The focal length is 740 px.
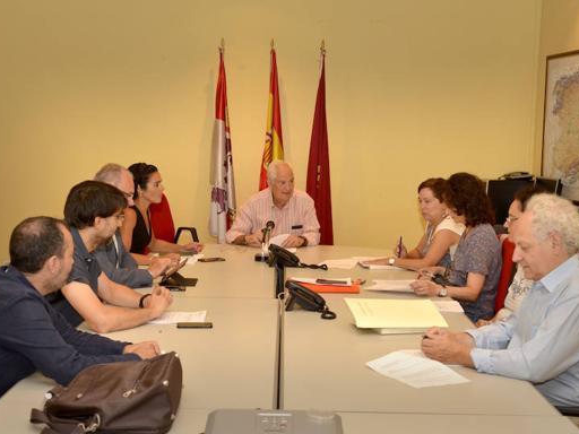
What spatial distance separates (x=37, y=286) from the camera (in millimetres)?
2527

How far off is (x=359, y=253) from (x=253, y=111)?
6.80ft

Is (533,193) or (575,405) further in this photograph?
(533,193)

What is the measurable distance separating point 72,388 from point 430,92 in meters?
5.33

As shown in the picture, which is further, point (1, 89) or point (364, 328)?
point (1, 89)

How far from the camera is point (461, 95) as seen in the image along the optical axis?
21.9 ft

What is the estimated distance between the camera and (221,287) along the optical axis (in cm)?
392

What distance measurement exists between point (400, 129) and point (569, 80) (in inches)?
58.4

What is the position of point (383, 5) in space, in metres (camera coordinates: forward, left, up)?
(6.60, -0.84, 1.89)

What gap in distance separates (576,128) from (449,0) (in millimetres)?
1648

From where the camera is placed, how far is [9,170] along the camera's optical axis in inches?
262

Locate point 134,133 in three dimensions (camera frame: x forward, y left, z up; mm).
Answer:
(6648, 1398, 747)

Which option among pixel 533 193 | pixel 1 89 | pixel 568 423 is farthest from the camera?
pixel 1 89

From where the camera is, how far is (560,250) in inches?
103

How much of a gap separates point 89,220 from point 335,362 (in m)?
1.26

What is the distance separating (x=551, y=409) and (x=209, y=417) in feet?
3.52

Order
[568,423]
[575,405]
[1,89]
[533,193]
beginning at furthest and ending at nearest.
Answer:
[1,89] → [533,193] → [575,405] → [568,423]

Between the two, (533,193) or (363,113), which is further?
(363,113)

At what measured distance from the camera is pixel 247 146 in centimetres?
674

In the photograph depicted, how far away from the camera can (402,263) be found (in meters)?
4.62

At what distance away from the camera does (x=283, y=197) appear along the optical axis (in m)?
5.66

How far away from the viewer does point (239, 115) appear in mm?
6690

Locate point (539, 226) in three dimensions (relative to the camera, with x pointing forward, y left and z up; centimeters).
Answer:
(262, -89, -3)
